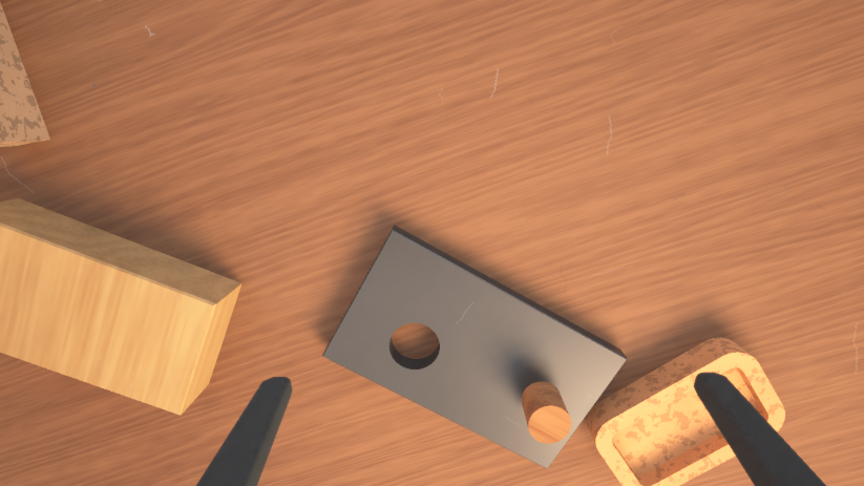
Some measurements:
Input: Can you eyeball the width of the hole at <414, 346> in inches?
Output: About 0.9 in
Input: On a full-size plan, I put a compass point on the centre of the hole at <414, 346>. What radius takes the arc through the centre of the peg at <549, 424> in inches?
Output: About 2.5 in
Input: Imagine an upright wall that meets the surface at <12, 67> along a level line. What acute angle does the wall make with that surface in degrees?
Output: About 0 deg
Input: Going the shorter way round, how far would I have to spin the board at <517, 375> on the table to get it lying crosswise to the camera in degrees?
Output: About 29 deg
